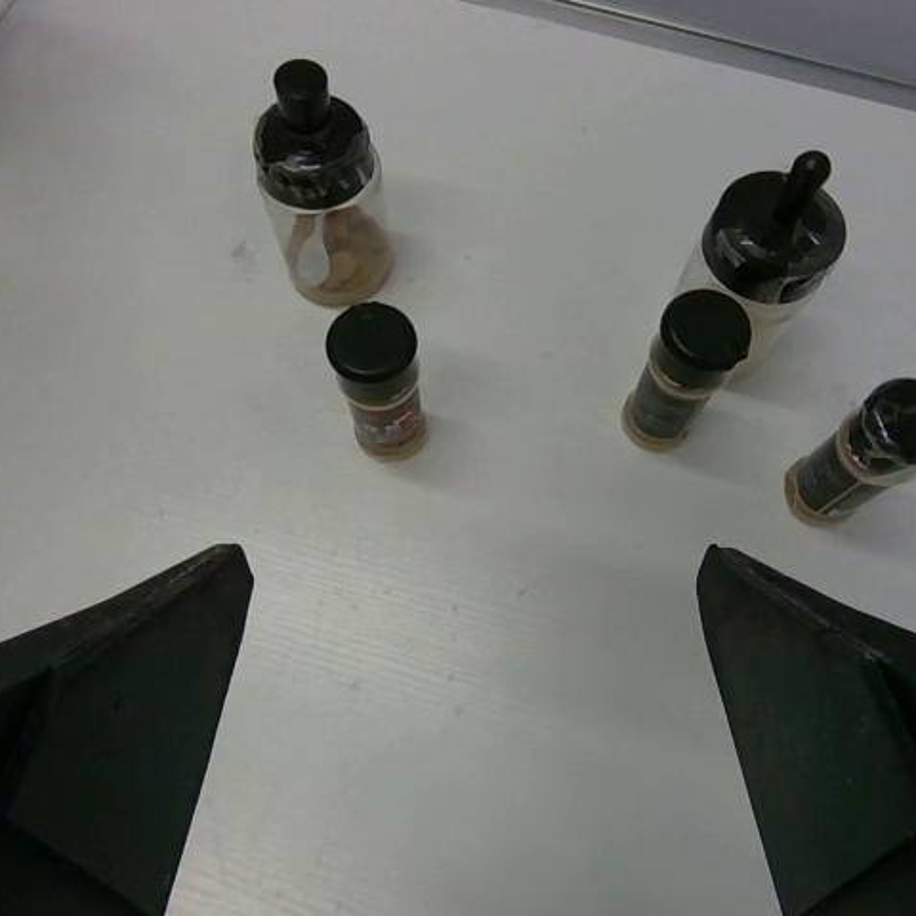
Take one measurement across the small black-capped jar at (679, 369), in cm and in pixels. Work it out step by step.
True size ≈ 3.5 cm
Edges: (649, 356), (719, 386)
Size in pixels = √((719 - 649)² + (386 - 356)²) = 76 px
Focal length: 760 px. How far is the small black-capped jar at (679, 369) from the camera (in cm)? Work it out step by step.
Distance from the camera = focal length × true size / size in pixels = 760 × 3.5 / 76 = 35.0 cm
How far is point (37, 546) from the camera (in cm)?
40.1
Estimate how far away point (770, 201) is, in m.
0.347
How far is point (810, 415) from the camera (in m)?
0.433
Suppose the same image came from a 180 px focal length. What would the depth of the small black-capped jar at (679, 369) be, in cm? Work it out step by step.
Distance from the camera = focal length × true size / size in pixels = 180 × 3.5 / 76 = 8.3 cm
